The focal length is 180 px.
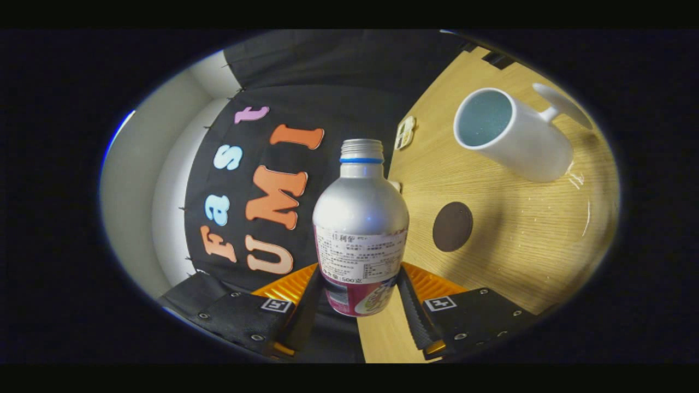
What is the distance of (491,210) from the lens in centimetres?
16.6

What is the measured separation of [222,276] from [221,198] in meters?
0.545

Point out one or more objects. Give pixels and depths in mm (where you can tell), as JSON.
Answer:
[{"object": "white cup", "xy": [513, 136]}, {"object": "silver bottle", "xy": [360, 213], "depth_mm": 94}, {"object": "small patterned card", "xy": [404, 132]}, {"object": "wooden table", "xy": [519, 245]}, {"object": "dark round coaster", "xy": [452, 226], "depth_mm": 242}]

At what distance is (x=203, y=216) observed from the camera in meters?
0.744

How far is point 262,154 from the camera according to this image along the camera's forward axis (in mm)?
760

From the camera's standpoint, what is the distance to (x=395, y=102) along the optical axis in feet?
2.529

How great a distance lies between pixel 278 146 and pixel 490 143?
85.4 centimetres

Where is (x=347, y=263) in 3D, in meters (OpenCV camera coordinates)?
(-0.004, 0.041, 0.102)

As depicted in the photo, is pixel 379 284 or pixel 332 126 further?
pixel 332 126

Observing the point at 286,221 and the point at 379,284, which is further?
the point at 286,221

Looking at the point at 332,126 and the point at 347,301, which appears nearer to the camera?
the point at 347,301

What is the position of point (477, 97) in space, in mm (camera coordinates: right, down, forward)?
(100, -98, 92)

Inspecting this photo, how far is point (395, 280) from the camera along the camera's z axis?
12.1cm

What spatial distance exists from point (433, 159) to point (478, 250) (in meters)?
0.239

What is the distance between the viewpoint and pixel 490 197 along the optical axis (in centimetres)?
17.0

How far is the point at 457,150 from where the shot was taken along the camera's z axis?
249 mm

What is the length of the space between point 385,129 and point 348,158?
32.22 inches

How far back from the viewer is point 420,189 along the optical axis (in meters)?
0.387
